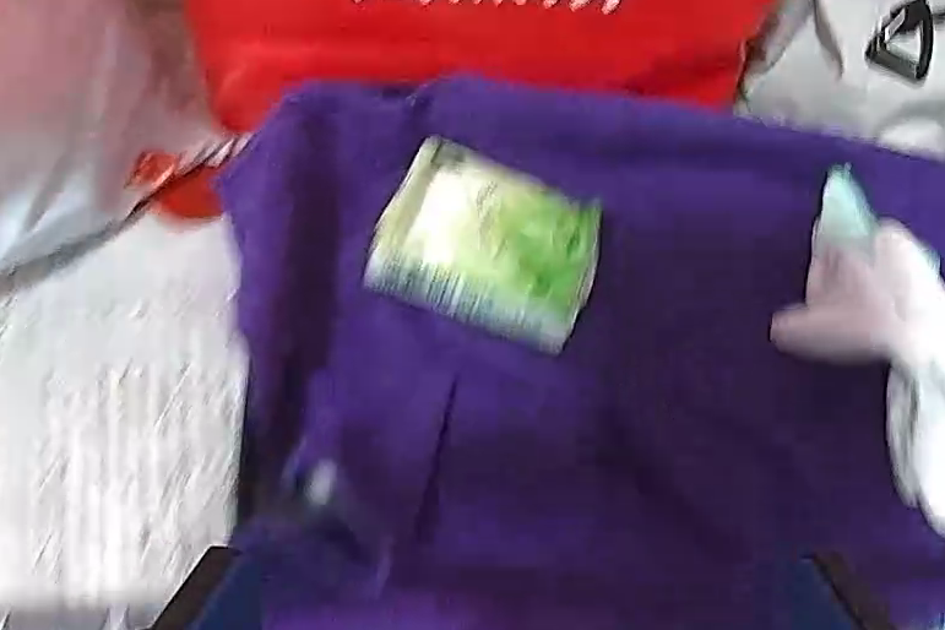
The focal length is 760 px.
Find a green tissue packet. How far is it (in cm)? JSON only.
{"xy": [478, 243], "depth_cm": 25.4}
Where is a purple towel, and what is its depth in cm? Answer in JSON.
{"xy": [608, 498], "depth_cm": 24.4}
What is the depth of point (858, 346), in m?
0.254
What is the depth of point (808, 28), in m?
0.303
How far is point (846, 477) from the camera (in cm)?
26.5
